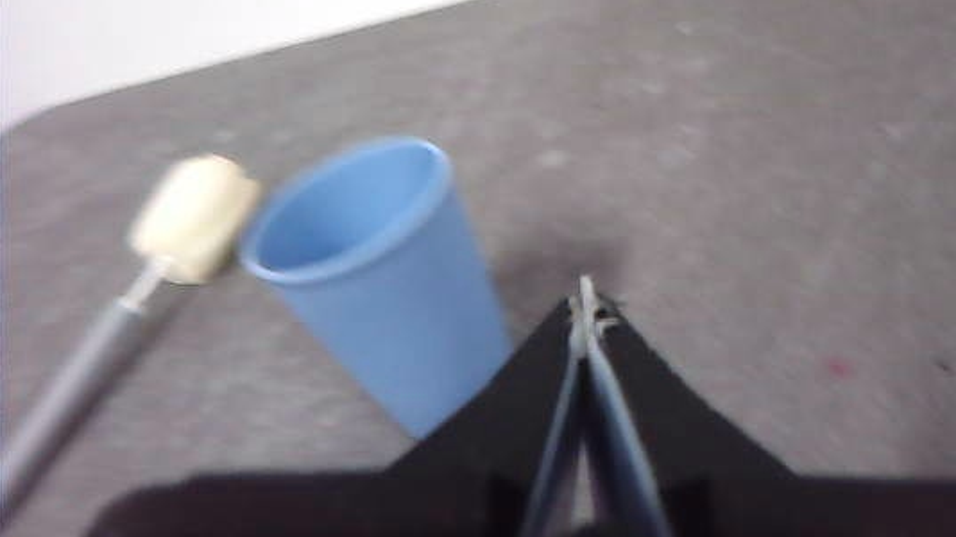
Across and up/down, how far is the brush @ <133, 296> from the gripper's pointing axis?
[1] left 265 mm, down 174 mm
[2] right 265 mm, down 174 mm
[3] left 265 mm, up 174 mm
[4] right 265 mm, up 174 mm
1
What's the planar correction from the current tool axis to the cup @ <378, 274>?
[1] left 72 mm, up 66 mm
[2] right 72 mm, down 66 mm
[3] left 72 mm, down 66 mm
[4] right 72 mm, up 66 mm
3
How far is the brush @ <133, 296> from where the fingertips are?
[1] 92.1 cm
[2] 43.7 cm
2
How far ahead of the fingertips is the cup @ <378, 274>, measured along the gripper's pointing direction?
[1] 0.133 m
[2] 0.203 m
1
